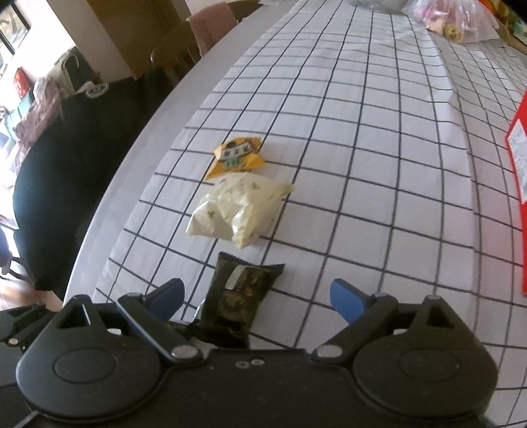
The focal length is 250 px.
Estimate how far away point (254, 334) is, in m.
0.171
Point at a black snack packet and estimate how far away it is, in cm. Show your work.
Position in the image: (240, 284)
Edges: (209, 288), (257, 308)
Size in pixels = √((257 − 209)² + (308 − 288)²) = 52 px
Real size ≈ 3.5 cm
Depth = focal length × real size ÷ size in pixels = 250 × 3.5 ÷ 52 = 16.8 cm
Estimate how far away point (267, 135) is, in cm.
25.4
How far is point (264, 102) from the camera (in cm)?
28.1
